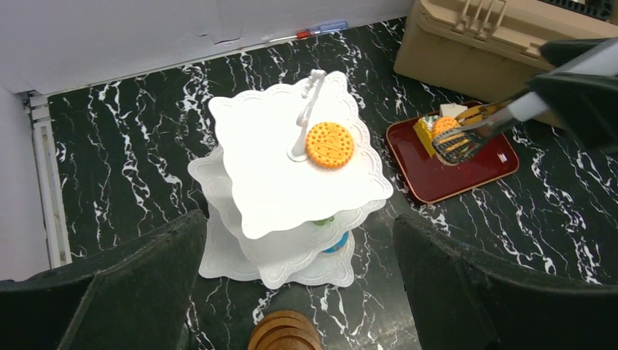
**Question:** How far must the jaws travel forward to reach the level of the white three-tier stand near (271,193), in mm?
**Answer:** 94

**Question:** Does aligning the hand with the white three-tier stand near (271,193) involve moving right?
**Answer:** No

